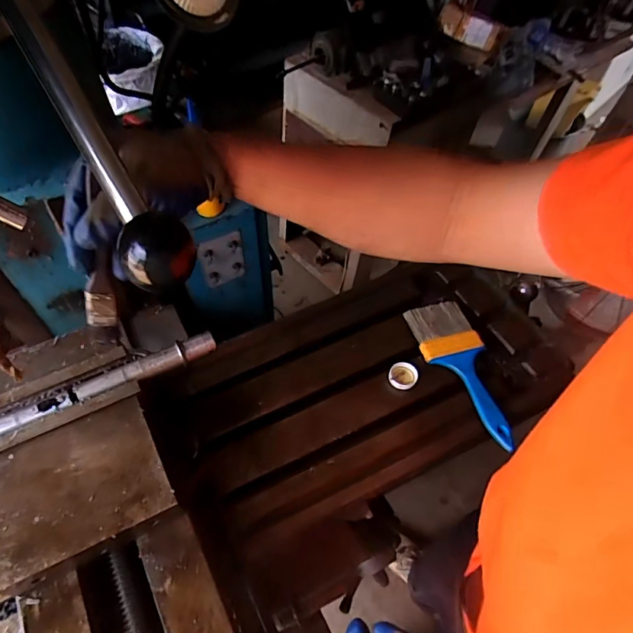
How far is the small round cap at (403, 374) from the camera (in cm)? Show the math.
Edge pixels: (387, 376), (419, 376)
Actual span: about 3.9 cm
Span in pixels = 419 - 387 = 32 px
Focal length: about 430 px
Distance from the camera = focal length * actual span / span in pixels = 430 * 3.9 / 32 = 52.4 cm
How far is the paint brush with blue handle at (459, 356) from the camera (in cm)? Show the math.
Edge pixels: (413, 309), (513, 451)
Actual span: about 20.8 cm
Span in pixels = sqrt((513 - 413)^2 + (451 - 309)^2) = 174 px
Distance from the camera = focal length * actual span / span in pixels = 430 * 20.8 / 174 = 51.4 cm
